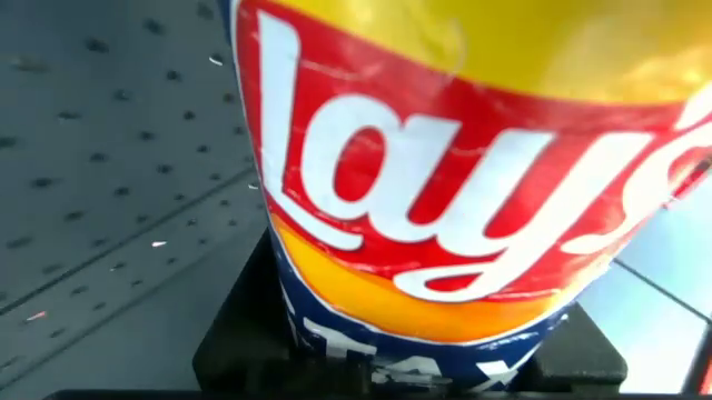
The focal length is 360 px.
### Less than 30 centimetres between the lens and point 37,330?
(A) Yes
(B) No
(A)

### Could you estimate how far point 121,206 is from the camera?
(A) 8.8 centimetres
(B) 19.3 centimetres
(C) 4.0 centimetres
(B)

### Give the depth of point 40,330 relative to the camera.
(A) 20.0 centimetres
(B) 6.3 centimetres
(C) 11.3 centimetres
(A)

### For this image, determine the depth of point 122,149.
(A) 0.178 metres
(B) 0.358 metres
(A)

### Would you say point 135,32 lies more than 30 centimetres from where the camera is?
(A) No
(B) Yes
(A)

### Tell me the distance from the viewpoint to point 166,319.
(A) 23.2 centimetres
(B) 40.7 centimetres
(A)

